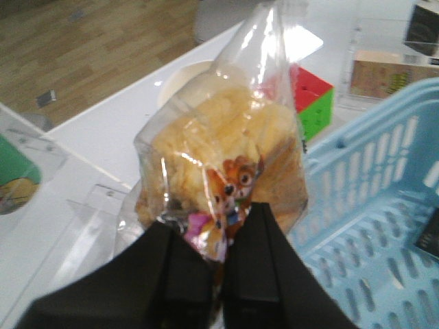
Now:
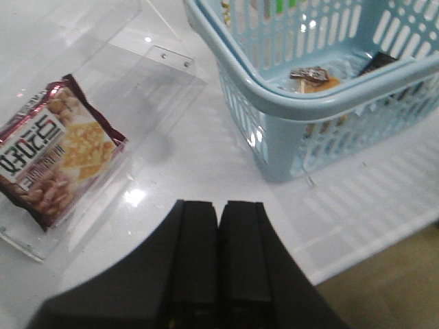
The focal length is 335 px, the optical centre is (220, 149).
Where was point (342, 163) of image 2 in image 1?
out of view
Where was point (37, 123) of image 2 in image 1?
out of view
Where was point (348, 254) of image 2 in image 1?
out of view
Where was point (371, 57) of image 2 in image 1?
[424, 200]
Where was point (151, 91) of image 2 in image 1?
hidden
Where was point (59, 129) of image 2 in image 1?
out of view
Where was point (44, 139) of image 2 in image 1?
out of view
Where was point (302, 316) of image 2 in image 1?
on the gripper
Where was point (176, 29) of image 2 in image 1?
hidden
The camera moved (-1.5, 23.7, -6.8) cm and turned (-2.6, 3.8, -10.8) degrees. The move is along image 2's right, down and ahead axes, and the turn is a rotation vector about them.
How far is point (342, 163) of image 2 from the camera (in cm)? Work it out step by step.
Match in image 1: out of view, so can't triangulate
Depth: about 44.3 cm
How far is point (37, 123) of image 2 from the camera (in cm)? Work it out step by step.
Match in image 1: out of view, so can't triangulate
Depth: about 36.0 cm
